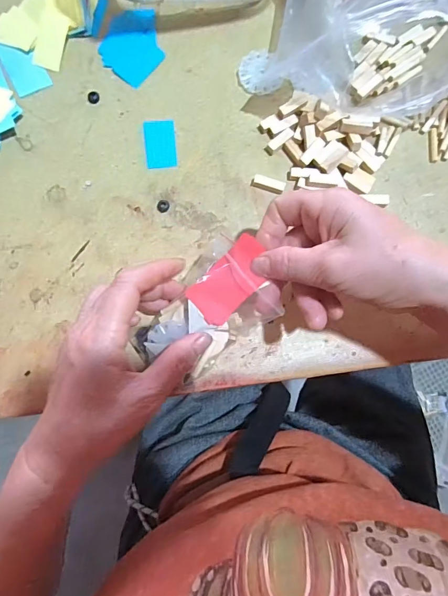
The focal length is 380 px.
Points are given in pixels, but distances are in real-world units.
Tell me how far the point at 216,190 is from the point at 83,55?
0.170 meters

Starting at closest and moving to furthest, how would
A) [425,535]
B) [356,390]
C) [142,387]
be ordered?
1. [142,387]
2. [425,535]
3. [356,390]

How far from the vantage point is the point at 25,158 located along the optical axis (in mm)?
317

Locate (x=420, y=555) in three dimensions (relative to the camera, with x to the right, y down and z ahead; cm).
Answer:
(12.7, 16.8, 24.4)

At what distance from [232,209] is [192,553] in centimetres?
25.4

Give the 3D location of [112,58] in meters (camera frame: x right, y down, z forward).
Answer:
(-0.099, -0.212, 0.333)

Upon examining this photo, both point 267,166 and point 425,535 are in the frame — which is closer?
point 425,535

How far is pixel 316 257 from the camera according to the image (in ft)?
0.731

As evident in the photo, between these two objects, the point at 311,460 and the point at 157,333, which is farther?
the point at 311,460

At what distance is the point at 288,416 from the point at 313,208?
310 mm

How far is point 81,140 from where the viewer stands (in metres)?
0.322

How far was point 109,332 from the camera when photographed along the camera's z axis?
0.226 m

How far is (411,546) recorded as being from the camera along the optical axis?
252 mm

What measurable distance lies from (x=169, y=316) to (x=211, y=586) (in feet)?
0.555

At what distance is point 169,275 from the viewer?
10.05 inches

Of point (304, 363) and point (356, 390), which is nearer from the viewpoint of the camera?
point (304, 363)

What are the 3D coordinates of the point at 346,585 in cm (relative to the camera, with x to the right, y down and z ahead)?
(7.3, 17.0, 22.3)

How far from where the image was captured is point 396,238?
0.208 m

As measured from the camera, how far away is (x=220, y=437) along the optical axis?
430 millimetres

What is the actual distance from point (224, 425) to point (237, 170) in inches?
11.23

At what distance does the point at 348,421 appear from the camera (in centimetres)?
48.8

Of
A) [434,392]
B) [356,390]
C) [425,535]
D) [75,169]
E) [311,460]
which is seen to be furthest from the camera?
[434,392]

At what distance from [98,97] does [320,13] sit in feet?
0.658
